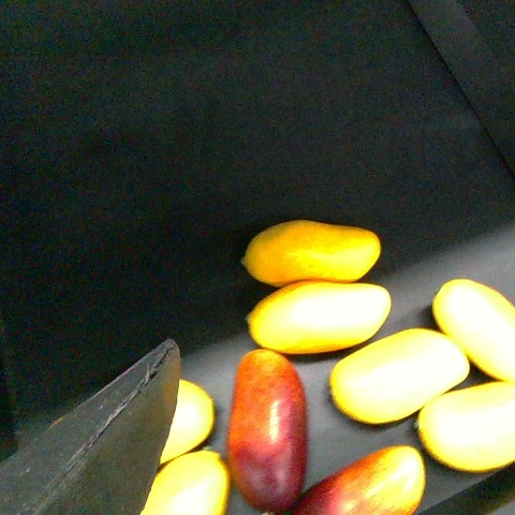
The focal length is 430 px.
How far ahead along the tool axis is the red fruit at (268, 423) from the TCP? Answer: 13.0 centimetres
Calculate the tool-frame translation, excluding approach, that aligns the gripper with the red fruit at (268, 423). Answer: left by 4.5 centimetres / down by 18.2 centimetres
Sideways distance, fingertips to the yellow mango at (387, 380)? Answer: right by 4.4 centimetres
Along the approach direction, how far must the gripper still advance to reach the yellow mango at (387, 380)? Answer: 16.6 centimetres
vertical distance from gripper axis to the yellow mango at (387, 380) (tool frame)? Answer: down by 17.5 centimetres
